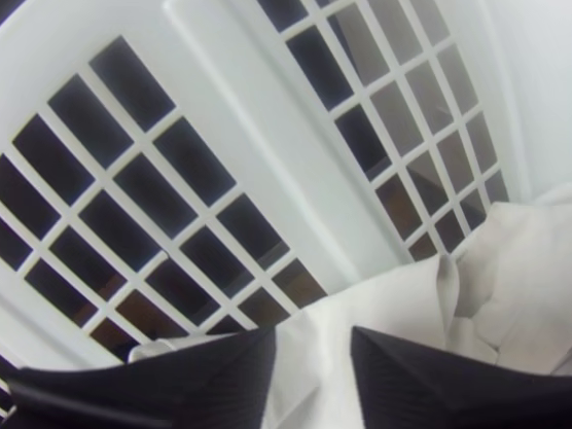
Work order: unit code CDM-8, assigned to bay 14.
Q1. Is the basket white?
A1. Yes, it's white.

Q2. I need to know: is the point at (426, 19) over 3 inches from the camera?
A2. Yep

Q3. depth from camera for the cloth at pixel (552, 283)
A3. Around 5.2 inches.

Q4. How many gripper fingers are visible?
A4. Two.

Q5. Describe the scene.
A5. The camera looks at the inside of a white plastic basket with grids of rectangular openings in its wall. White fabric lies bunched along the lower right, and two dark, blurry gripper fingers reach in at the bottom.

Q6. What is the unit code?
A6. The unit code is CDM-8.

